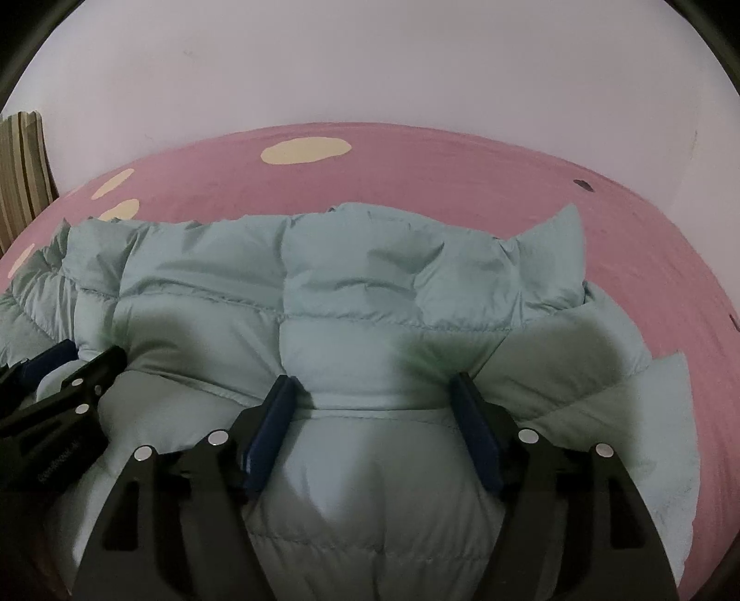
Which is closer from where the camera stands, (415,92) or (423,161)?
(423,161)

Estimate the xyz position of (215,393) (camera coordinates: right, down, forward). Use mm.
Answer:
(-65, 34, 101)

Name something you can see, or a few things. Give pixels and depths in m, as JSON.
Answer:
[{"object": "pink sheet", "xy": [462, 166], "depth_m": 0.272}]

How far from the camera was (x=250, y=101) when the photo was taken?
0.399 metres

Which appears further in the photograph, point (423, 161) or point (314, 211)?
point (423, 161)

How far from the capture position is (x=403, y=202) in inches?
8.32

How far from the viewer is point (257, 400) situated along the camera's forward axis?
10.1 centimetres

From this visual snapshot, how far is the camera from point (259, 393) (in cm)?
10.3

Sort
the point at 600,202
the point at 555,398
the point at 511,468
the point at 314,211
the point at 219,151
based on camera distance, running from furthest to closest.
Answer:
1. the point at 219,151
2. the point at 600,202
3. the point at 314,211
4. the point at 555,398
5. the point at 511,468

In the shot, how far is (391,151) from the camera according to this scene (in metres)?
0.292

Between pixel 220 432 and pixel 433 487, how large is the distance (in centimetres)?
6.4

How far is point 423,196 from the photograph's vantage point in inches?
8.64

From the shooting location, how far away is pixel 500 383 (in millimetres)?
101

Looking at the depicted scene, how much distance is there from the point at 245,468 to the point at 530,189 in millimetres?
319

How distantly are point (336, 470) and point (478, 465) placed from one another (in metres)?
0.043

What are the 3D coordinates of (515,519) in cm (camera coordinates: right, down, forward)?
(2.9, 4.3, 4.1)

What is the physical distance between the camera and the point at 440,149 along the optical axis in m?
0.308

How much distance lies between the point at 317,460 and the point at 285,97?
0.554 m
